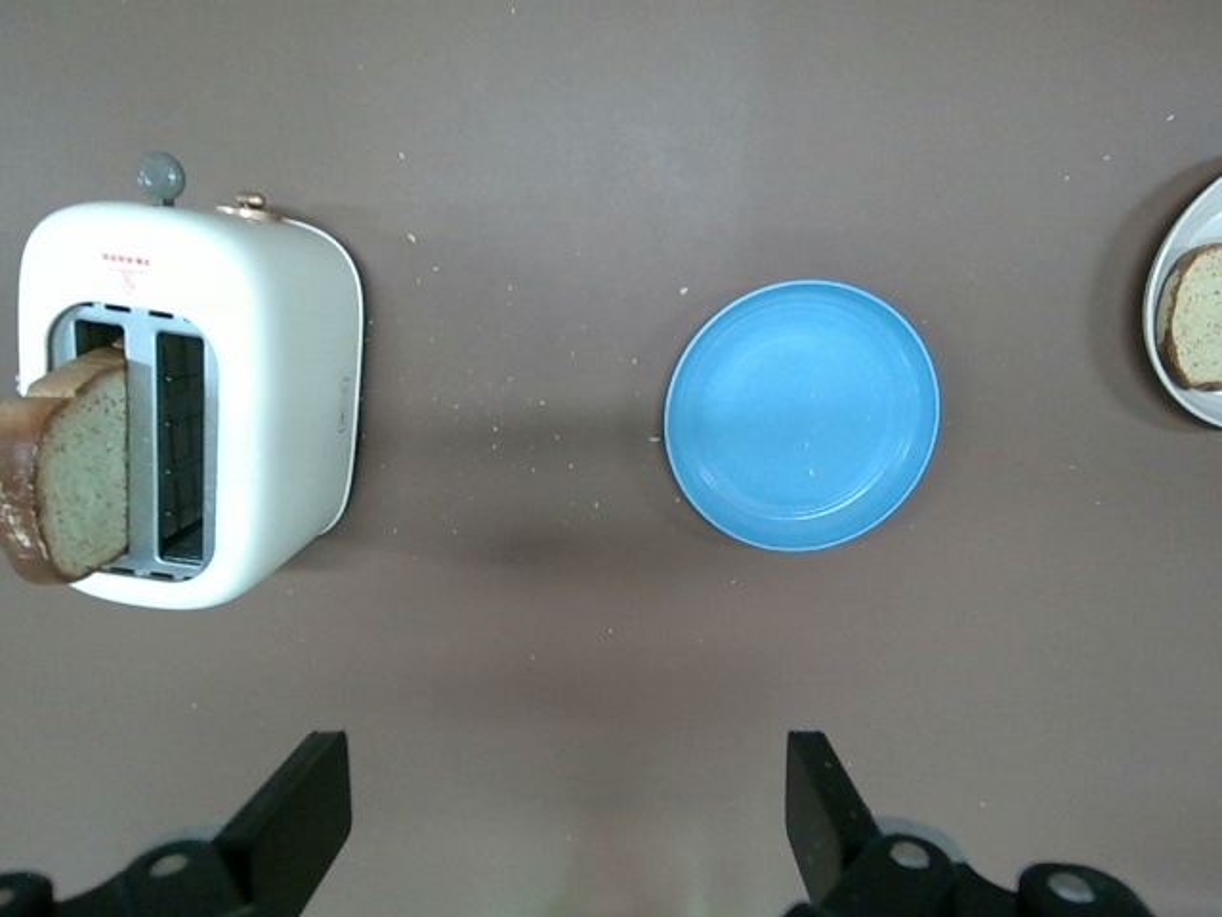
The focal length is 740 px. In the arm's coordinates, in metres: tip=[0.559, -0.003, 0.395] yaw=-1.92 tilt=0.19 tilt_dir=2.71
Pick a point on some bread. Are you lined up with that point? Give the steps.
Bread: at (65, 430)
Spot straight below the gripper: (610, 400)
Gap right in the picture ≈ -0.252 m
Gap up in the picture ≈ 0.032 m, ignoring height (the point only appears below the landing spot because of the viewpoint)
Picture right, in the arm's axes = (cos(yaw), sin(yaw)) = (cos(-1.92), sin(-1.92)) = (-0.342, -0.940)
Picture up, in the arm's axes = (-sin(yaw), cos(yaw)) = (0.940, -0.342)
Move = gap right × picture right + gap up × picture up = -0.252 × (-0.342, -0.940) + 0.032 × (0.940, -0.342) = (0.116, 0.226) m
New position = tip + move = (0.559, -0.003) + (0.116, 0.226) = (0.675, 0.223) m
Length of the move = √(0.116² + 0.226²) = 0.254 m
Lined up (within 0.02 m)? 0.254 ≥ 0.02, so no
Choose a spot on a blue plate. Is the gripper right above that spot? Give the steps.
Blue plate: at (804, 390)
Spot straight below the gripper: (610, 400)
Gap right in the picture ≈ 0.143 m
Gap up in the picture ≈ 0.005 m
Picture right, in the arm's axes = (cos(yaw), sin(yaw)) = (cos(-1.92), sin(-1.92)) = (-0.342, -0.940)
Picture up, in the arm's axes = (-sin(yaw), cos(yaw)) = (0.940, -0.342)
Move = gap right × picture right + gap up × picture up = 0.143 × (-0.342, -0.940) + 0.005 × (0.940, -0.342) = (-0.044, -0.136) m
New position = tip + move = (0.559, -0.003) + (-0.044, -0.136) = (0.515, -0.139) m
Length of the move = √((-0.044)² + (-0.136)²) = 0.143 m
Lined up (within 0.02 m)? 0.143 ≥ 0.02, so no
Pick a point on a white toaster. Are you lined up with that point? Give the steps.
White toaster: at (235, 310)
Spot straight below the gripper: (610, 400)
Gap right in the picture ≈ -0.189 m
Gap up in the picture ≈ 0.082 m
Picture right, in the arm's axes = (cos(yaw), sin(yaw)) = (cos(-1.92), sin(-1.92)) = (-0.342, -0.940)
Picture up, in the arm's axes = (-sin(yaw), cos(yaw)) = (0.940, -0.342)
Move = gap right × picture right + gap up × picture up = -0.189 × (-0.342, -0.940) + 0.082 × (0.940, -0.342) = (0.142, 0.150) m
New position = tip + move = (0.559, -0.003) + (0.142, 0.150) = (0.701, 0.147) m
Length of the move = √(0.142² + 0.150²) = 0.207 m
Lined up (within 0.02 m)? 0.207 ≥ 0.02, so no
